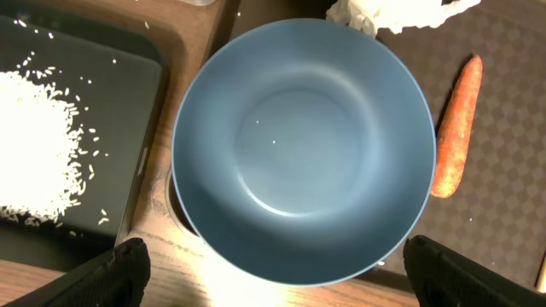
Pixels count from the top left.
How far is the white tissue at (370, 15) from the end effector fingertips? Measure in centimetres. -> 22.3 cm
How far away is the carrot at (454, 135) from the hand's fingertips? Measure in centimetres. -> 22.4 cm
Should the end effector go left or right so it's aligned with the large dark-blue bowl at (304, 144)? -> right
Along the gripper's forward direction, how far do the fingertips have left to the large dark-blue bowl at (304, 144)? Measure in centimetres. -> 16.0 cm
